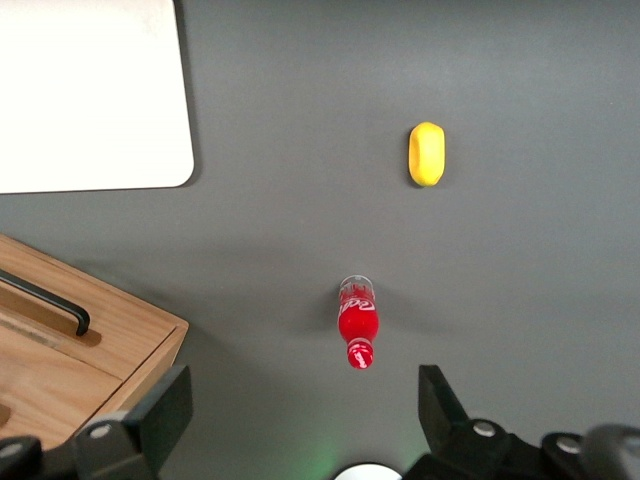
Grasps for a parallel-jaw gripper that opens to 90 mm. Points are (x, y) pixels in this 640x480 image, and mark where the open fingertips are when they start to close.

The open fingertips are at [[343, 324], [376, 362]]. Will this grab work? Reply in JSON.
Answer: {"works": true}

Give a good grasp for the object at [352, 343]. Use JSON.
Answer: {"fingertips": [[337, 346], [381, 342]]}

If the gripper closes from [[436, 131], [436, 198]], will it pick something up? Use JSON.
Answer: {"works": false, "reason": "finger_hits_object"}

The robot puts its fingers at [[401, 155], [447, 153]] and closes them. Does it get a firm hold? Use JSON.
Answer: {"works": true}

